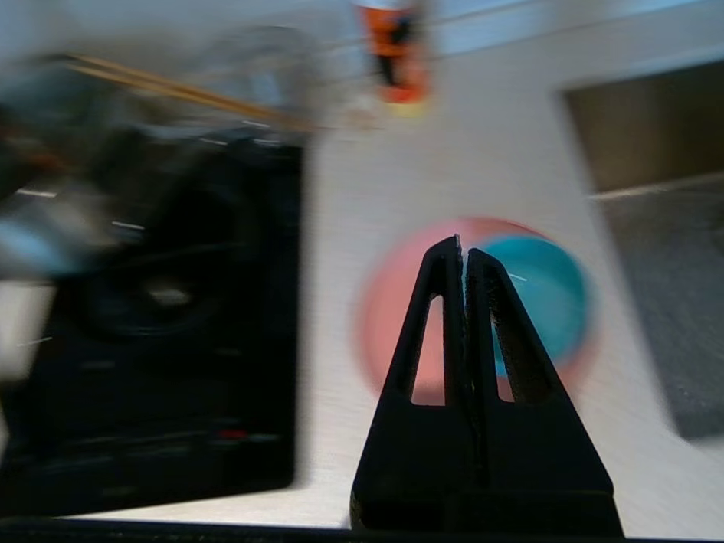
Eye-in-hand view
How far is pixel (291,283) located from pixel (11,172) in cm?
28.7 cm
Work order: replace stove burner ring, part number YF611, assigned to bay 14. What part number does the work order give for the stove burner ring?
YF611
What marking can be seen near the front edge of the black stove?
There is a small red mark near its front edge.
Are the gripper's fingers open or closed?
They are closed, or very nearly so.
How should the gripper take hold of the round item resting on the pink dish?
It should grasp the item gently by its rim and lift it straight up.
